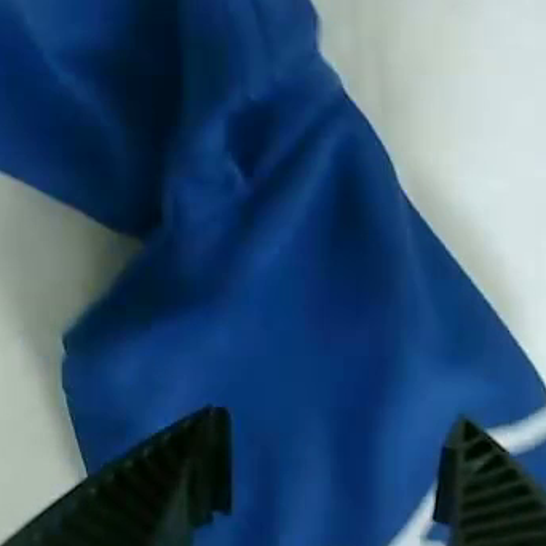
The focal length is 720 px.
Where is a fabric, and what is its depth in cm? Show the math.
Pixel: (160, 91)
Endpoints: (65, 392), (419, 216)
Size in the image = √((419 − 65)² + (392 − 216)²) = 395 px
Real size ≈ 10.2 cm
Depth = focal length × real size / size in the image = 720 × 10.2 / 395 = 18.6 cm
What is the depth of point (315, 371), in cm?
19.1
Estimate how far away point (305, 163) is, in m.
0.18
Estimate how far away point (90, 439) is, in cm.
18.3
